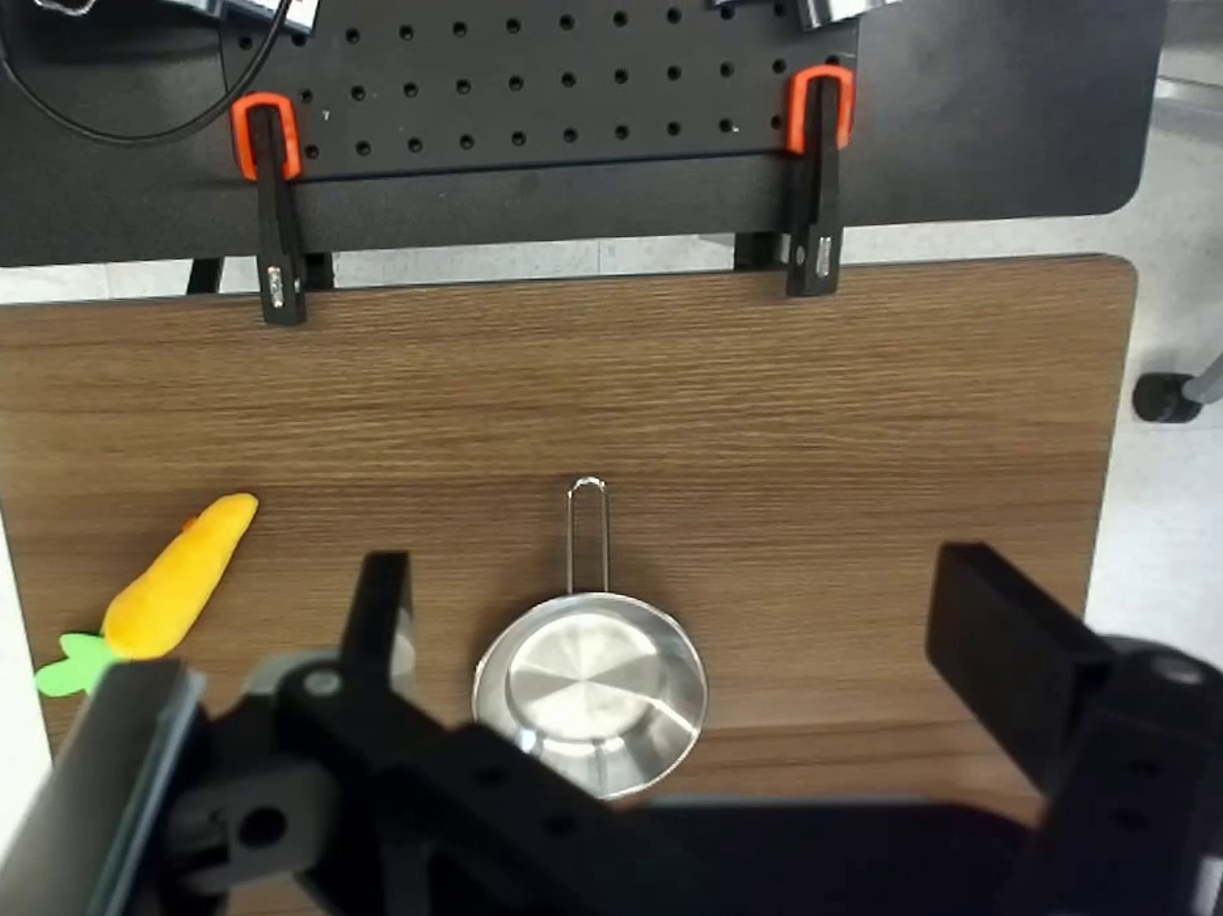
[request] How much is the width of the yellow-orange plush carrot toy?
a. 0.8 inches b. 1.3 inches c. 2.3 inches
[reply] b
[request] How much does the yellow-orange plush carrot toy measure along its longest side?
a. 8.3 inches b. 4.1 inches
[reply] b
